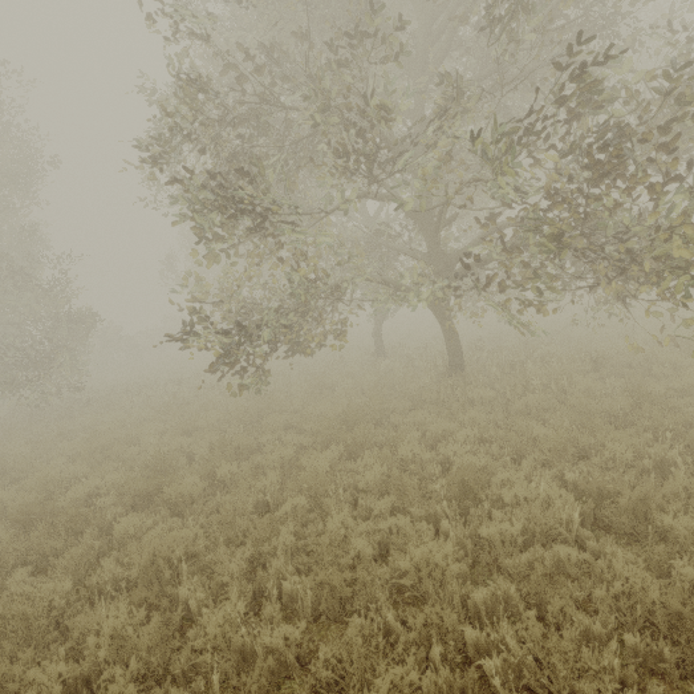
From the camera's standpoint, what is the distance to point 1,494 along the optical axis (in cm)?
816

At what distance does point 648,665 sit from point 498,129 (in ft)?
17.6

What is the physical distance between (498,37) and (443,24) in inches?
196

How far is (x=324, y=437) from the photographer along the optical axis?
879 cm

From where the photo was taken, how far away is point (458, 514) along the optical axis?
5.97m

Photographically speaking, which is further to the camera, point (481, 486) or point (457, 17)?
point (457, 17)

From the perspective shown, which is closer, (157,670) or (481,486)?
(157,670)

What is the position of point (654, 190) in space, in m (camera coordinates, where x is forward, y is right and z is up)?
(5.31, 3.78, 1.91)

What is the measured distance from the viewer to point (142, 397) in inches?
655

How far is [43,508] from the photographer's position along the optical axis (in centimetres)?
718

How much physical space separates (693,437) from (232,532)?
22.0 ft

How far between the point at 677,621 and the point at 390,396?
8.89 meters

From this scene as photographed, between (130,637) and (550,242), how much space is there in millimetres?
7574

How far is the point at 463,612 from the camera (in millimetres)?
3903

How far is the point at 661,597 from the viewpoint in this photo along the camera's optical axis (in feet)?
11.4

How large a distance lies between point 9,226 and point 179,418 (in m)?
15.1

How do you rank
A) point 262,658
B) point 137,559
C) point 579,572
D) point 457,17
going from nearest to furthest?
point 262,658, point 579,572, point 137,559, point 457,17

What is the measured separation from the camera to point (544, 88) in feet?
34.3

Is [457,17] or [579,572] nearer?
[579,572]

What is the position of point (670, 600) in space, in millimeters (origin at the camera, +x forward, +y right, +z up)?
(3204, 2485, -1954)

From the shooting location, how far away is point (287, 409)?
38.6 ft

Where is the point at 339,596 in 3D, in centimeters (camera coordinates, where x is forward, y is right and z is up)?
(437, -8, -263)

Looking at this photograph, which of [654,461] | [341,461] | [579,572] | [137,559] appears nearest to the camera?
[579,572]
